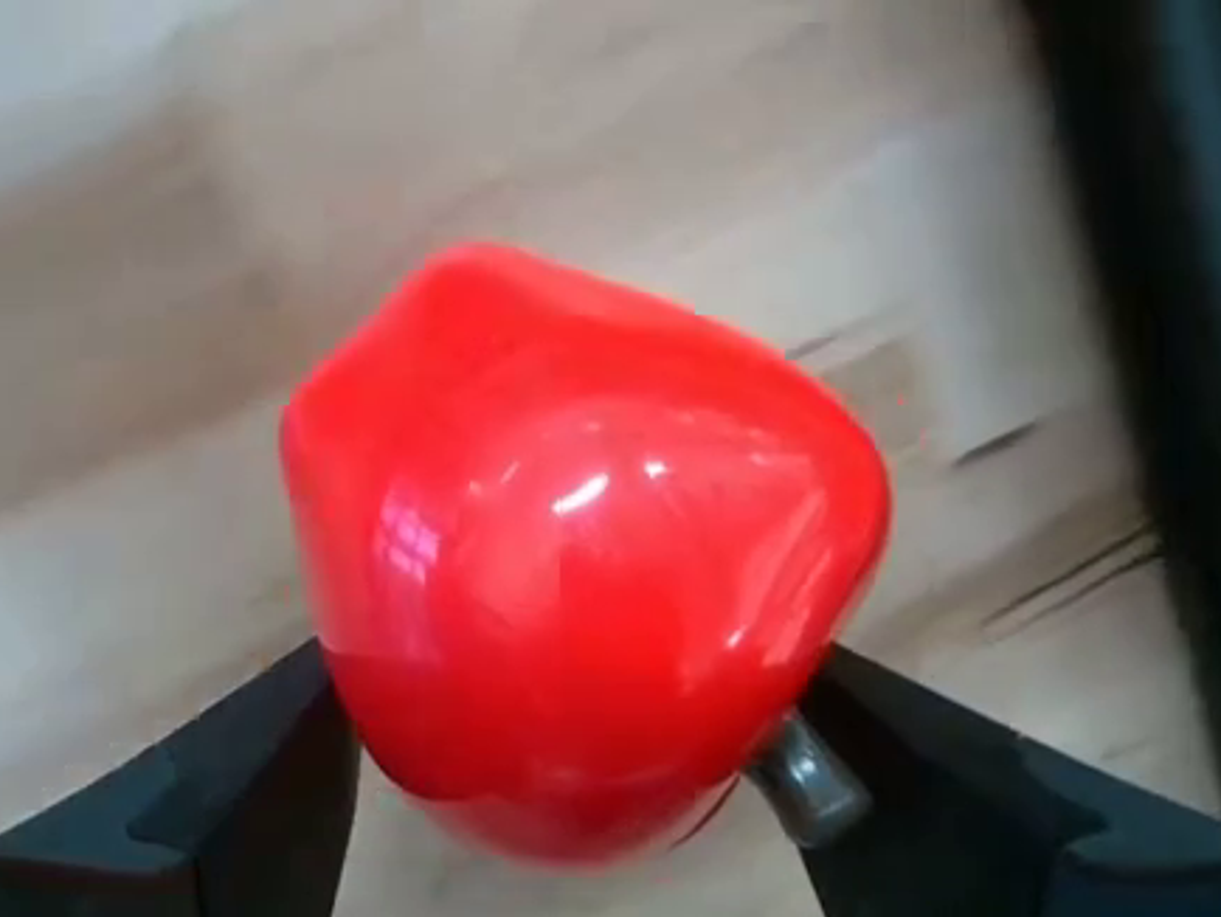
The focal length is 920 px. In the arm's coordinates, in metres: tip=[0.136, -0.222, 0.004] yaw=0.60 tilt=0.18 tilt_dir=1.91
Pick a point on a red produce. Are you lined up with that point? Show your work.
Red produce: at (586, 549)
Going straight down, the gripper lands at: (575, 667)
Error right in the picture ≈ -0.005 m
Error up in the picture ≈ 0.021 m
Picture right, in the arm's axes = (cos(yaw), sin(yaw)) = (cos(0.60), sin(0.60)) = (0.825, 0.565)
Picture up, in the arm's axes = (-sin(yaw), cos(yaw)) = (-0.565, 0.825)
Move = error right · picture right + error up · picture up = -0.005 · (0.825, 0.565) + 0.021 · (-0.565, 0.825) = (-0.016, 0.015) m
New position = tip + move = (0.136, -0.222) + (-0.016, 0.015) = (0.120, -0.207) m
Length of the move = √((-0.016)² + 0.015²) = 0.022 m
Lined up (within 0.02 m)? 0.022 ≥ 0.02, so no
